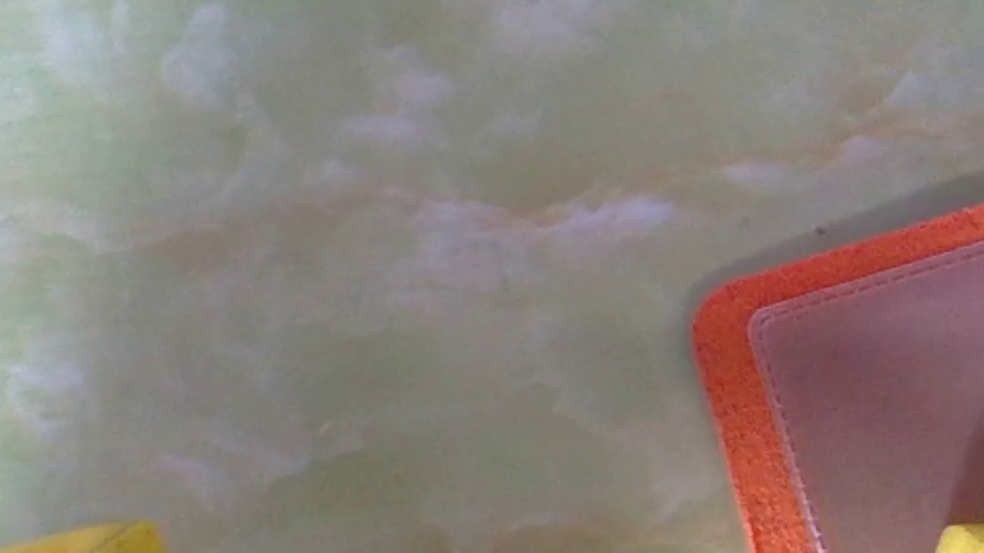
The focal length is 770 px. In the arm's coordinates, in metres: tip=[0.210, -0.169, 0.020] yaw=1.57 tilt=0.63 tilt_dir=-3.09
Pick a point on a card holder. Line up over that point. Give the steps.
Card holder: at (756, 436)
Going straight down, the gripper lands at: (548, 505)
Error right in the image ≈ 0.028 m
Error up in the image ≈ 0.010 m
Image right, in the arm's axes = (cos(yaw), sin(yaw)) = (cos(1.57), sin(1.57)) = (0.001, 1.000)
Image up, in the arm's axes = (-sin(yaw), cos(yaw)) = (-1.000, 0.001)
Move = error right × image right + error up × image up = 0.028 × (0.001, 1.000) + 0.010 × (-1.000, 0.001) = (-0.010, 0.028) m
Target = tip + move = (0.210, -0.169) + (-0.010, 0.028) = (0.200, -0.141) m
Distance to move = √((-0.010)² + 0.028²) = 0.030 m
Already lined up (within 0.02 m)? 0.030 ≥ 0.02, so no
